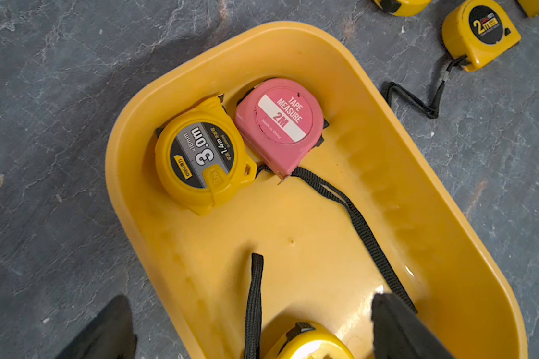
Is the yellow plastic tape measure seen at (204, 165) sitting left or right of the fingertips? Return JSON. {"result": "left"}
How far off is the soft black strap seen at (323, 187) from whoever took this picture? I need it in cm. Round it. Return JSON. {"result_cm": 24}
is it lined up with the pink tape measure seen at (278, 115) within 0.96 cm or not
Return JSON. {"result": false}
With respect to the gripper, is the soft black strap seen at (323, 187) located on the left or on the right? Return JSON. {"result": "right"}
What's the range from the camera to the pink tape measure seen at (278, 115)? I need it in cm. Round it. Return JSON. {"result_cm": 23}
